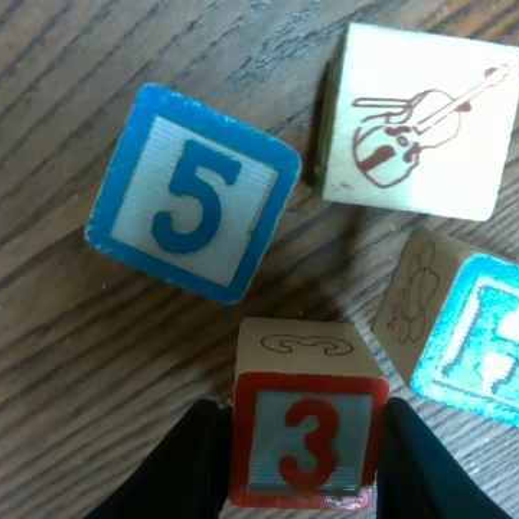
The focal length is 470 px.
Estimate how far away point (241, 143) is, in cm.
7.8
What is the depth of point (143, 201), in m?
0.080
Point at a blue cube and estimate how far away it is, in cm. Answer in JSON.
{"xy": [201, 173], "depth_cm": 7.9}
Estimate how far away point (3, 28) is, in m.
0.100
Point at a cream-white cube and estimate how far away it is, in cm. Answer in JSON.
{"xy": [421, 100], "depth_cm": 7.8}
